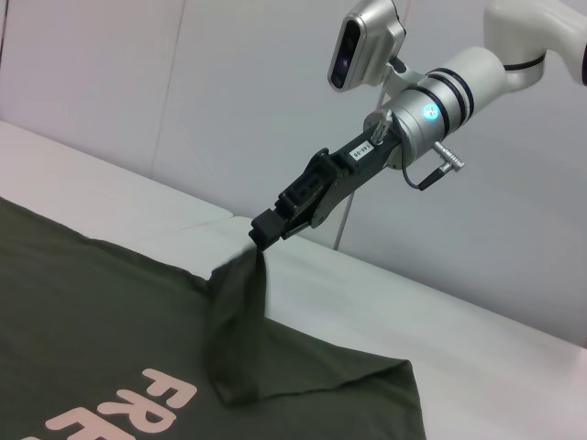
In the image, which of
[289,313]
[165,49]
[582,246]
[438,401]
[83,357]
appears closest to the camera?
[83,357]

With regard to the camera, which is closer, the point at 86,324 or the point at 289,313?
the point at 86,324

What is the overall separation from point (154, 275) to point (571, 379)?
1.567ft

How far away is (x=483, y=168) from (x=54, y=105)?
0.750m

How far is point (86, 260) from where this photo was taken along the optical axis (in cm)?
58.5

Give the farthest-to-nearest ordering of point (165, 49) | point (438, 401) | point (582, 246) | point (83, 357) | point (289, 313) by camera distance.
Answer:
point (165, 49), point (582, 246), point (289, 313), point (438, 401), point (83, 357)

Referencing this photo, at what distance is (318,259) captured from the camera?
804 mm

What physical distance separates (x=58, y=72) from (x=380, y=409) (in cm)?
84.6

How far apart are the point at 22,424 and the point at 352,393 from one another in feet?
0.821

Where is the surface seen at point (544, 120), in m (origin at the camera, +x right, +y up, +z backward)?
(0.330, 0.132, -0.726)

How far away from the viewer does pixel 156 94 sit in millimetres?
939

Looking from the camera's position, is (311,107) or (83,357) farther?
(311,107)

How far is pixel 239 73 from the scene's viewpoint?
87.1 cm

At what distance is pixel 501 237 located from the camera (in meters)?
0.774

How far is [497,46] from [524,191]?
28.1 centimetres

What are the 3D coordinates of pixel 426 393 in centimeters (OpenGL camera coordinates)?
(12.8, -15.6, -51.4)

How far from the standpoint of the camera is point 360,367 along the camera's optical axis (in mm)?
514

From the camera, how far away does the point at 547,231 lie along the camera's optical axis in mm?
751

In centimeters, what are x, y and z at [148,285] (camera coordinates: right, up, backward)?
(-14.1, -6.3, -56.7)

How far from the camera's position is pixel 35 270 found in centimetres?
53.8

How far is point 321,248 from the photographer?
856mm

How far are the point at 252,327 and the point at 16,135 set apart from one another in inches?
28.75
